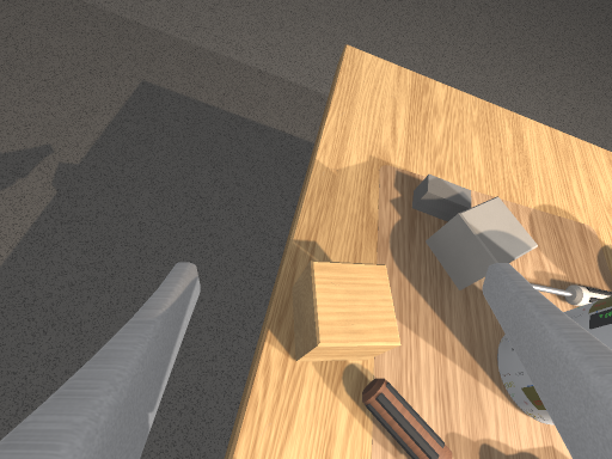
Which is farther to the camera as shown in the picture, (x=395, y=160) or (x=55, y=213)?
(x=55, y=213)

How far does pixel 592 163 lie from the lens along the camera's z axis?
16.84 inches

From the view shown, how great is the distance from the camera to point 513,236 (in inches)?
10.41

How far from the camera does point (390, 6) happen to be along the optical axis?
1.94 meters

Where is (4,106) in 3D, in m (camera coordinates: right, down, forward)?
(-0.866, -0.352, 1.039)

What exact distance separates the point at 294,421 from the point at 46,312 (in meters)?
0.84

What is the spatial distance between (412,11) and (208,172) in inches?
63.33

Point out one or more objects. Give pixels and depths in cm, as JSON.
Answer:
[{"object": "block", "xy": [343, 312], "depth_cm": 19.8}, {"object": "screwdriver", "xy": [576, 293], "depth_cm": 29.8}]

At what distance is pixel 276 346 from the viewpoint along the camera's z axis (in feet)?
0.75

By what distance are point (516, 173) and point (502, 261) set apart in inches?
6.87

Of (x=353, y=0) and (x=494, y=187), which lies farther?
(x=353, y=0)

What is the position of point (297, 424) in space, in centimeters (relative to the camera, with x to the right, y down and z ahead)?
(-0.5, 11.3, 20.9)

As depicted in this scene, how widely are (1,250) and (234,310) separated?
56.3 centimetres

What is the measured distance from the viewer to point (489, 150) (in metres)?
0.39

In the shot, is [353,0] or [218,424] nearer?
[218,424]

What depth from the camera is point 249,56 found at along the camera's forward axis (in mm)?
1434

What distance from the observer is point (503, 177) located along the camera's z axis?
370 mm

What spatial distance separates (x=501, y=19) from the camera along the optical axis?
224.3 cm
